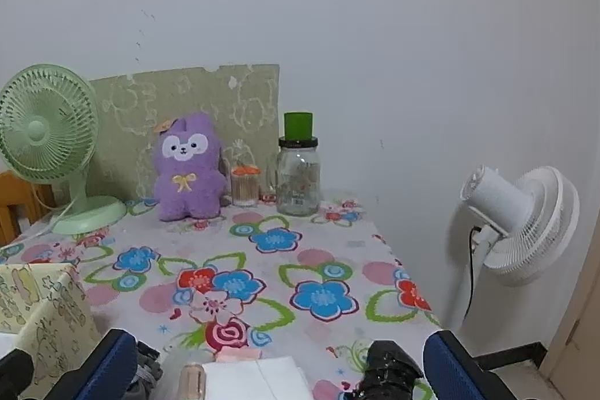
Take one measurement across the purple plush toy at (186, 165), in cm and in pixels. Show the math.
Physical span ~ 12.5 cm
Edge pixels: (154, 168), (218, 164)
Span in pixels = sqrt((218 - 154)**2 + (168 - 164)**2) = 64 px
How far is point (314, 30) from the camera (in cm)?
64.9
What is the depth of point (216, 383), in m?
0.260
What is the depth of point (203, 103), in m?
0.701
